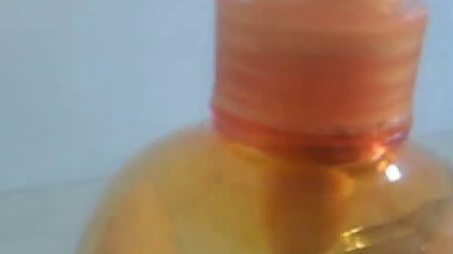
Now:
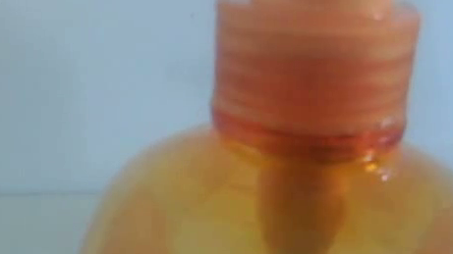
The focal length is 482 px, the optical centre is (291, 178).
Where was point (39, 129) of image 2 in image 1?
[2, 137]
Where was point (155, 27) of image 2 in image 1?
[97, 37]
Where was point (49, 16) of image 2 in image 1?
[1, 36]
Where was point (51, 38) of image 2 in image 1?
[5, 55]
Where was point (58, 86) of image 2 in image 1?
[15, 97]
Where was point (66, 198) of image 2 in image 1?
[33, 196]
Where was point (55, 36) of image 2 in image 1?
[8, 53]
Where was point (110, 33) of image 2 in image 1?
[58, 46]
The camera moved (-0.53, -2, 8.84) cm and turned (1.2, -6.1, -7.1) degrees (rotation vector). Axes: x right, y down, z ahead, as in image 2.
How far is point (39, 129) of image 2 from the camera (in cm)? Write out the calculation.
Same point in image 1: (2, 137)
Lens distortion: too large to triangulate
Estimated depth ~ 45.7 cm
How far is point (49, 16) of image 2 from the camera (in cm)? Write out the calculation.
Same point in image 1: (1, 36)
Lens distortion: too large to triangulate
Estimated depth ~ 41.1 cm
